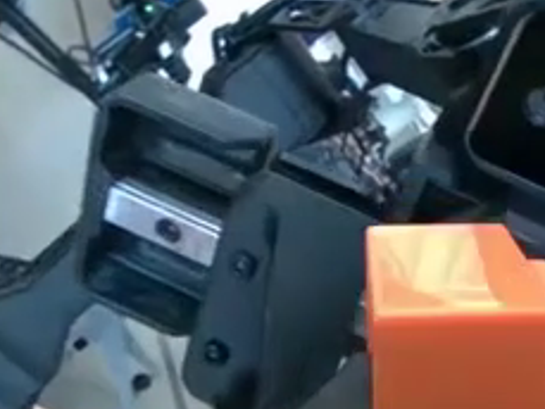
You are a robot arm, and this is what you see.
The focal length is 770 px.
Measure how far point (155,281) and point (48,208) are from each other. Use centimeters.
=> 318.6 centimeters.
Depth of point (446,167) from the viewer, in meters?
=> 0.178 meters.
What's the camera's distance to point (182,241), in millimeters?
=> 192 millimeters.
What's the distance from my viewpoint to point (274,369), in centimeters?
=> 16.1 centimeters.
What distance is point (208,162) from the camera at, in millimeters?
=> 191 millimeters.
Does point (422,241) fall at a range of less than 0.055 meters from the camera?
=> Nope.
